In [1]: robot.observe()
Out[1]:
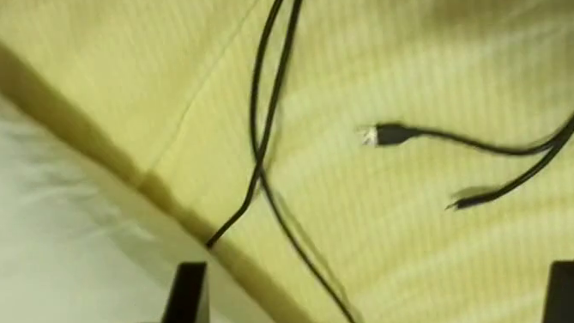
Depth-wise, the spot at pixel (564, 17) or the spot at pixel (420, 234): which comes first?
The spot at pixel (564, 17)
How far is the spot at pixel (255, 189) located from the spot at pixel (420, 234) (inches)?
5 inches
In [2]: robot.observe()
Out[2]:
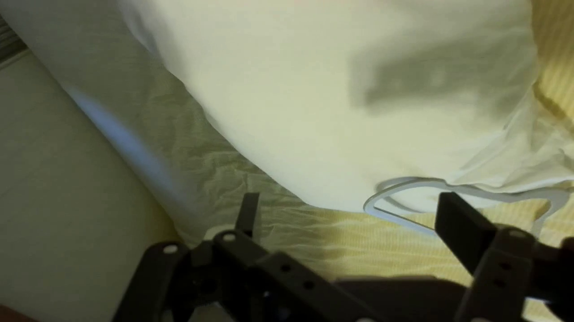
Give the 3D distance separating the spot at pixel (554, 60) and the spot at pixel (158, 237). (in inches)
59 inches
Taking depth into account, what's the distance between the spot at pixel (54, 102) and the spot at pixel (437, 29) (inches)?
48 inches
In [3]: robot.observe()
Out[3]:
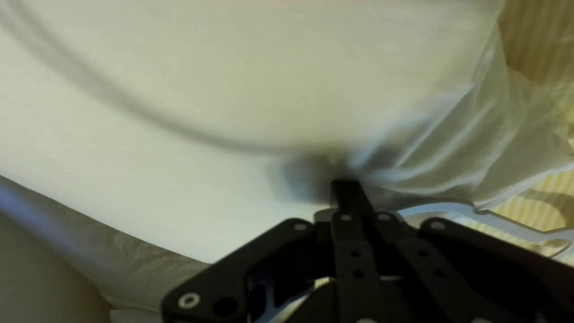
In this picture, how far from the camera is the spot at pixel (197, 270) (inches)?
34 inches
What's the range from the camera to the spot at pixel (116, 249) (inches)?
36 inches
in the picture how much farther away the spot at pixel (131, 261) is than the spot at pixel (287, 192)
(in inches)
30 inches
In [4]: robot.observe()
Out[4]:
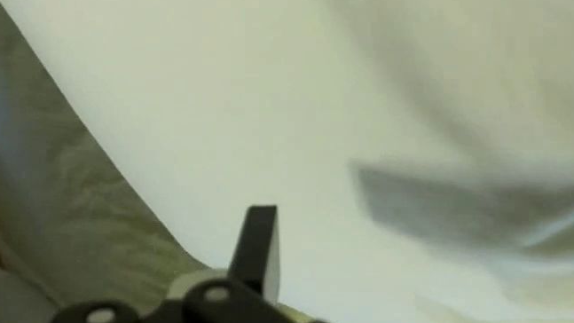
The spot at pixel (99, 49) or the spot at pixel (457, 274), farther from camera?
The spot at pixel (99, 49)
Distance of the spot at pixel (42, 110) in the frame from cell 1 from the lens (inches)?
20 inches
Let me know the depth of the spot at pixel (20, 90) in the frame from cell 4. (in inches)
38 inches
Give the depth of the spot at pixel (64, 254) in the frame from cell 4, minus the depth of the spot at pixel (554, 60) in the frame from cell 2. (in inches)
35 inches
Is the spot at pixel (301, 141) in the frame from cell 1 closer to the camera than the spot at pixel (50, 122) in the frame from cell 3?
Nope
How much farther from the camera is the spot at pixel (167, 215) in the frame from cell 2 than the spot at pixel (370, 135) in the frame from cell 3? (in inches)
54 inches
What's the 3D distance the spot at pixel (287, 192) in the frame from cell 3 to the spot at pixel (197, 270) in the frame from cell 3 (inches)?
30 inches
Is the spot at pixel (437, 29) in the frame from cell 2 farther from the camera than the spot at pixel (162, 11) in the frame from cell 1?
Nope
